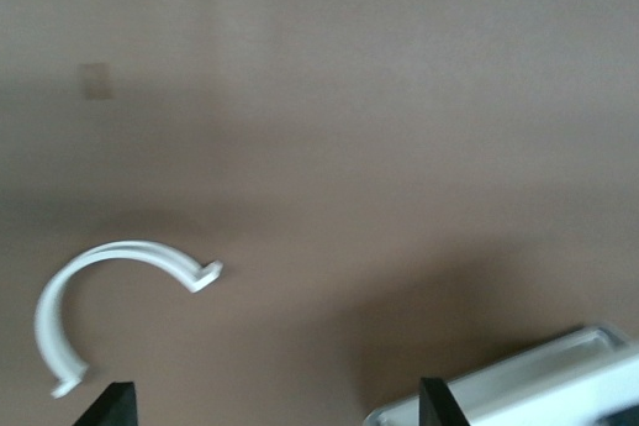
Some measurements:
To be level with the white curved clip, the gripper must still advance 276 millimeters.
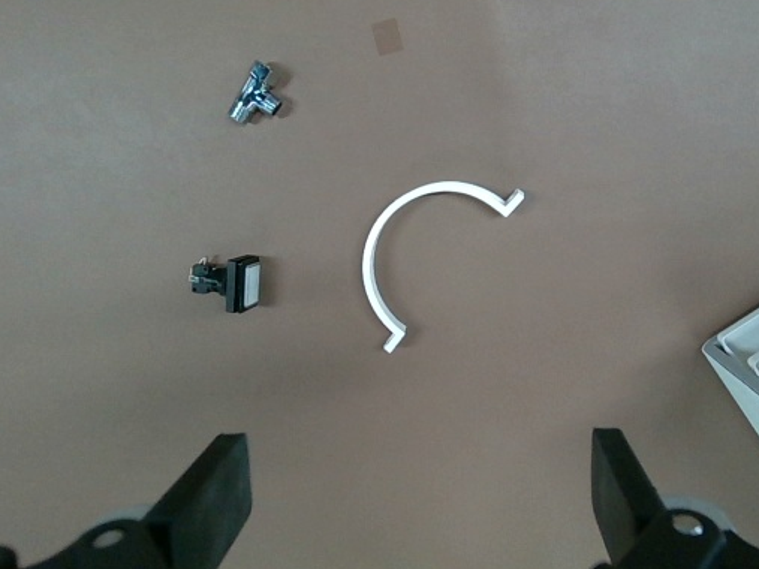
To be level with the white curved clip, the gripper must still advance 390 millimeters.
